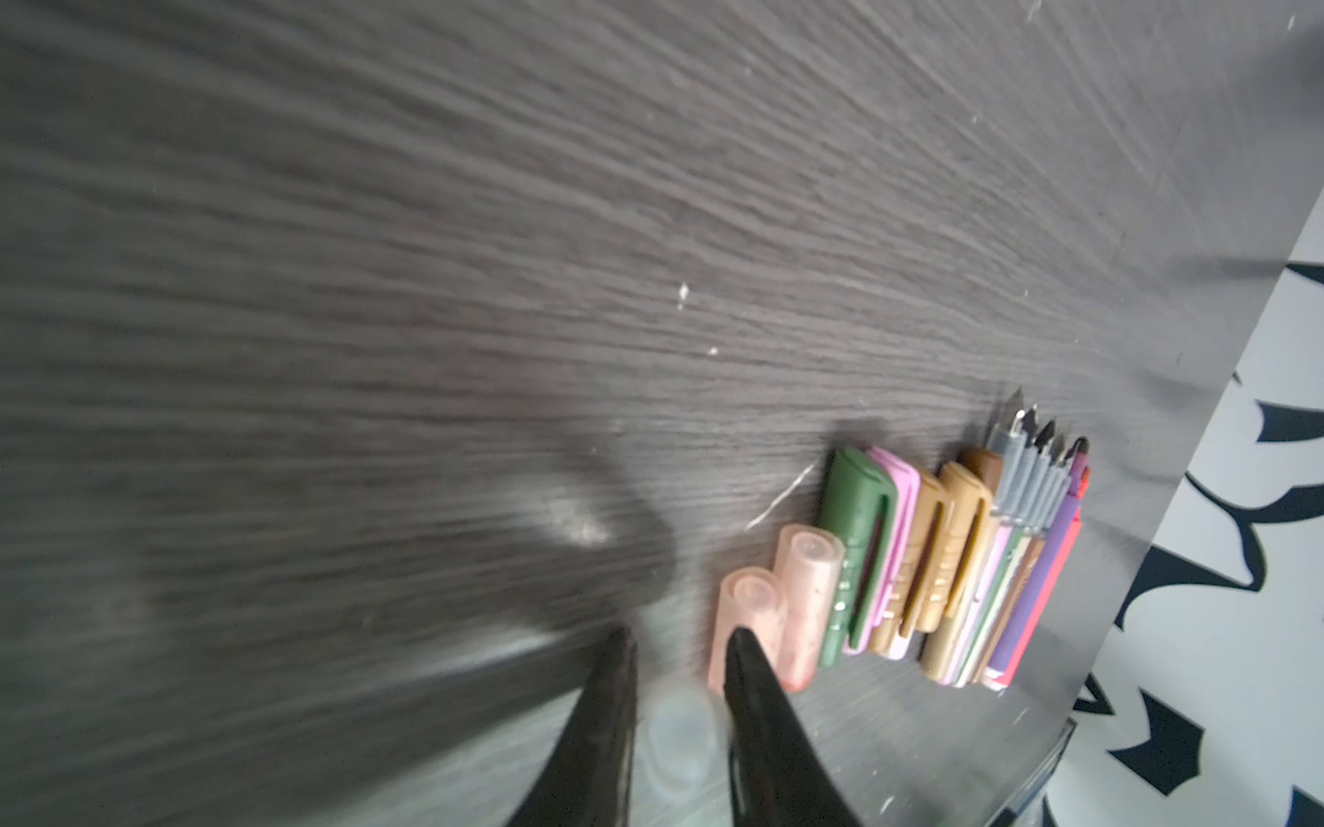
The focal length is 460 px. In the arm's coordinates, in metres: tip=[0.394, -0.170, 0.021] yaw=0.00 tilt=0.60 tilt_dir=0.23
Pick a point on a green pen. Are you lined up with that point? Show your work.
Green pen: pixel (857, 512)
Spot straight below the gripper: (651, 630)
Error right in the picture ≈ 0.052 m
Error up in the picture ≈ 0.016 m
Picture right, in the arm's axes = (cos(yaw), sin(yaw)) = (cos(0.00), sin(0.00)) = (1.000, 0.000)
Picture up, in the arm's axes = (-sin(yaw), cos(yaw)) = (0.000, 1.000)
Move = error right × picture right + error up × picture up = 0.052 × (1.000, 0.000) + 0.016 × (0.000, 1.000) = (0.052, 0.016) m
New position = tip + move = (0.394, -0.170) + (0.052, 0.016) = (0.446, -0.154) m
Length of the move = √(0.052² + 0.016²) = 0.054 m
Lined up (within 0.02 m)? 0.054 ≥ 0.02, so no
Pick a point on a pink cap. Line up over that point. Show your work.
Pink cap: pixel (811, 553)
Spot straight below the gripper: (651, 630)
Error right in the picture ≈ 0.037 m
Error up in the picture ≈ 0.011 m
Picture right, in the arm's axes = (cos(yaw), sin(yaw)) = (cos(0.00), sin(0.00)) = (1.000, 0.000)
Picture up, in the arm's axes = (-sin(yaw), cos(yaw)) = (0.000, 1.000)
Move = error right × picture right + error up × picture up = 0.037 × (1.000, 0.000) + 0.011 × (0.000, 1.000) = (0.037, 0.011) m
New position = tip + move = (0.394, -0.170) + (0.037, 0.011) = (0.431, -0.159) m
Length of the move = √(0.037² + 0.011²) = 0.039 m
Lined up to begin with (within 0.02 m)? 0.039 ≥ 0.02, so no
